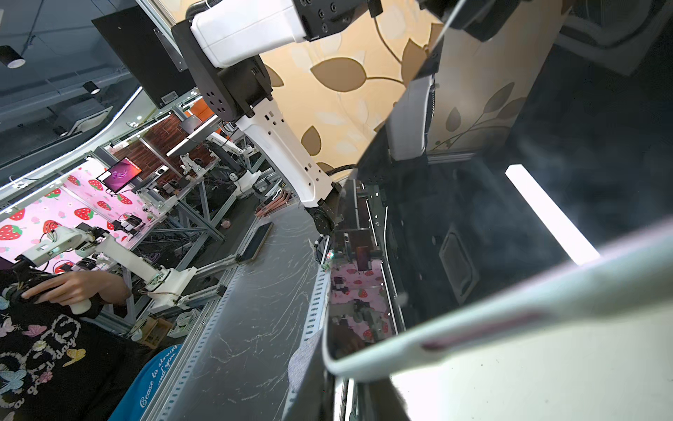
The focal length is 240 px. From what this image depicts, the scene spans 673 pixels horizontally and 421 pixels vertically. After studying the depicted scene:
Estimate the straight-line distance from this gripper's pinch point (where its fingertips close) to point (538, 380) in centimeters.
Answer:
28.7

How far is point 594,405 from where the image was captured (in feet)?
0.722

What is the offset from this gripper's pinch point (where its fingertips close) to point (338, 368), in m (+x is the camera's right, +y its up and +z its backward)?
(-0.001, 0.005, 0.025)

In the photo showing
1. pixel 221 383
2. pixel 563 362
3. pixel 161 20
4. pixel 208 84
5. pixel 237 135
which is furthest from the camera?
pixel 161 20

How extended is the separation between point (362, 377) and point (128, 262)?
3.503 feet

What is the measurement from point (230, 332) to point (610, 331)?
2.244ft

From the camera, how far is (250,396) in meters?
0.432

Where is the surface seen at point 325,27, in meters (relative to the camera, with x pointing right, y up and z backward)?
(-0.018, 0.147, -0.209)

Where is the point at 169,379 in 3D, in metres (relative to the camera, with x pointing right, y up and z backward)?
(-0.448, -0.416, -0.600)

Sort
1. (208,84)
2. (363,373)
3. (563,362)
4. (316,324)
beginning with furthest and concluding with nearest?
(316,324), (208,84), (563,362), (363,373)

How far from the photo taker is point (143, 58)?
0.683 m

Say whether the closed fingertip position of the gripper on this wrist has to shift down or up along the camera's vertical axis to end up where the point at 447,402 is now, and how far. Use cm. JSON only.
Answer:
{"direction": "down", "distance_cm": 16.9}

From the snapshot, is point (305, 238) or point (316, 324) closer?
point (316, 324)

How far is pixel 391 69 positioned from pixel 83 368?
1.234 m

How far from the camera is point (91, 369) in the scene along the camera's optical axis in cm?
74.4

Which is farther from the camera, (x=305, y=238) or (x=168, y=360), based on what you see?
(x=168, y=360)

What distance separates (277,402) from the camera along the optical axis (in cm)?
39.4

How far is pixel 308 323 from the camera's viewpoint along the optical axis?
473 mm

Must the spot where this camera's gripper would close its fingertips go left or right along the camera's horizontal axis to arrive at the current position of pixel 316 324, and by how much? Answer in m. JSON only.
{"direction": "left", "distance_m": 0.055}

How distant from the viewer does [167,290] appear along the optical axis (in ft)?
2.816

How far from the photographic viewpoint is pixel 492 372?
275 millimetres

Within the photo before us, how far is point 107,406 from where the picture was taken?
29.17 inches

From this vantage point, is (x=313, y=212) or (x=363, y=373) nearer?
(x=363, y=373)

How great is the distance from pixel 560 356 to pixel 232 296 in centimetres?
73.3

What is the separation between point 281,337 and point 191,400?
0.245 m

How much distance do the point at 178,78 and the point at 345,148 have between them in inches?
22.43

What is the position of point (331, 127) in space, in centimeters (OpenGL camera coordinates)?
(-4.3, 22.9, -74.3)
